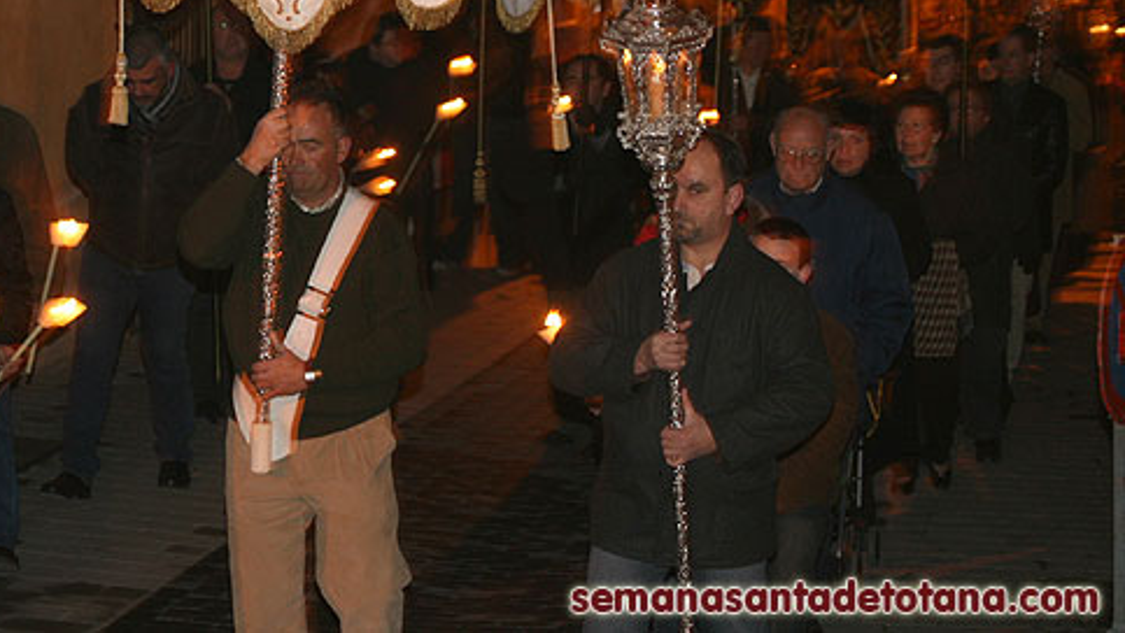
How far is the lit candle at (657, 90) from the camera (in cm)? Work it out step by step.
Opposite edges: (656, 54), (657, 118)
Real size ≈ 18.5 cm
Apparent size = √((657 - 656)² + (118 - 54)²) = 64 px
Focal length ≈ 2450 px
Distance = focal length × real size / apparent size = 2450 × 18.5 / 64 = 708.2 cm
